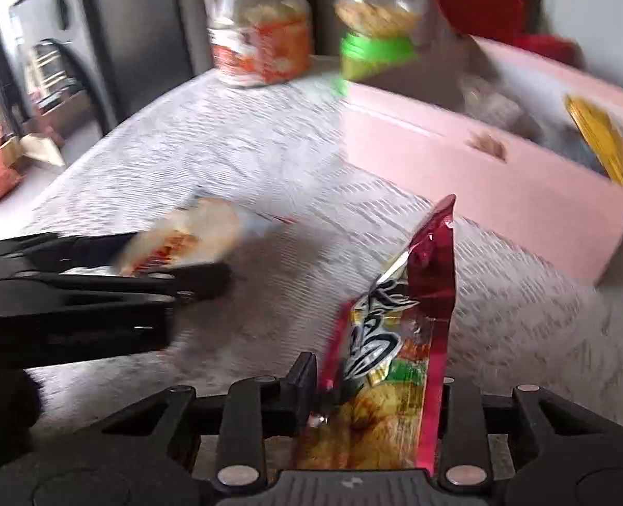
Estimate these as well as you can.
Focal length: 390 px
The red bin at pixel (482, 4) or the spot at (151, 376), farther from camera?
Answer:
the red bin at pixel (482, 4)
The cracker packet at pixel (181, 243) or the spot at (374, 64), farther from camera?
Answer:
the spot at (374, 64)
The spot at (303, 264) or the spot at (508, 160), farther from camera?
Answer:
the spot at (303, 264)
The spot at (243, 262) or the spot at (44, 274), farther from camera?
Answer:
the spot at (243, 262)
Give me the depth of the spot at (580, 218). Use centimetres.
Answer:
approximately 16.6 cm
